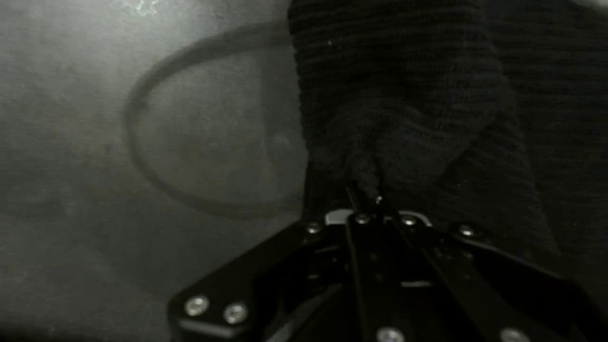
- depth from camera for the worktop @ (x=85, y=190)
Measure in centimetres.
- approx. 22.4 cm
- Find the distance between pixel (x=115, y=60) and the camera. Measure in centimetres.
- approx. 19.4 cm
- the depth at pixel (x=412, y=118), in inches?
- approx. 5.8 in
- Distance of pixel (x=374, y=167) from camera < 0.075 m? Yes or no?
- no
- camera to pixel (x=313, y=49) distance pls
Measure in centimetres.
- approx. 15.1 cm
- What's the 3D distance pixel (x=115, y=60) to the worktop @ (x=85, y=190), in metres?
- approx. 0.088 m
